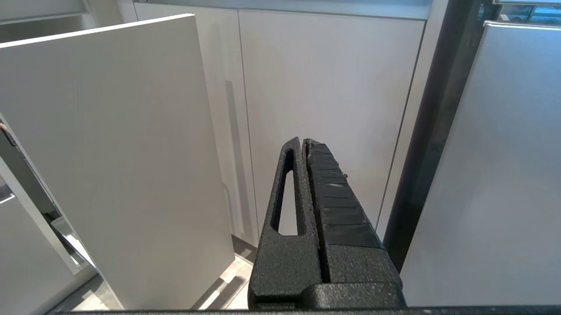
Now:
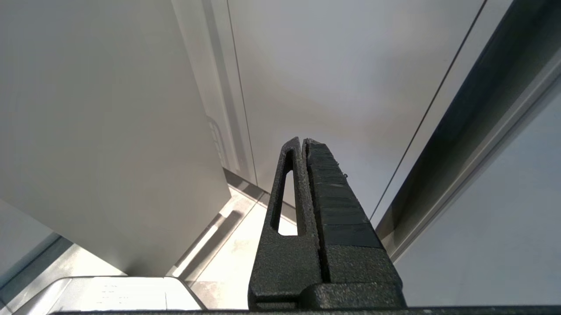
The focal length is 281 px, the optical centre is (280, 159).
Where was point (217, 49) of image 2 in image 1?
[235, 125]
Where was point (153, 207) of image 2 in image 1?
[168, 254]
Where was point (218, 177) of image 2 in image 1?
[225, 236]
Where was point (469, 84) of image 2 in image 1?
[416, 140]
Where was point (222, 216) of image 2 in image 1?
[225, 281]
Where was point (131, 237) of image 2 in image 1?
[145, 281]
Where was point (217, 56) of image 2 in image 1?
[235, 130]
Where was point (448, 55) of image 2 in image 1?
[397, 120]
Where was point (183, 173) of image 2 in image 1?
[197, 226]
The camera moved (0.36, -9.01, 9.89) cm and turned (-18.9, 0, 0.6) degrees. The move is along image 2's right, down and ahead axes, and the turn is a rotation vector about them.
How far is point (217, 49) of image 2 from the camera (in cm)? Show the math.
In image 1: (235, 125)
Lens distortion: small
Without the rotation = (235, 125) rotated by (18.9, 0, -0.6) degrees = (229, 24)
Disparity in y = 24 - 49 = -25 px
Pixels from centre = 24 - 159 = -135 px
Depth = (focal length · move down - pixels from centre · move ahead) / disparity = (281 · (-9.01) - (-135) · 9.89) / (-25) = (-2531.81 - (-1335.15)) / (-25) = -1196.66 / (-25) = 47.9 cm
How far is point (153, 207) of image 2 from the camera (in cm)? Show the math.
In image 1: (168, 254)
Lens distortion: small
Without the rotation = (168, 254) rotated by (18.9, 0, -0.6) degrees = (174, 159)
Disparity in y = 159 - 207 = -48 px
Pixels from centre = 159 - 159 = 0 px
Depth = (focal length · move down - pixels from centre · move ahead) / disparity = (281 · (-9.01) - 0 · 9.89) / (-48) = (-2531.81 - 0) / (-48) = -2531.81 / (-48) = 52.7 cm
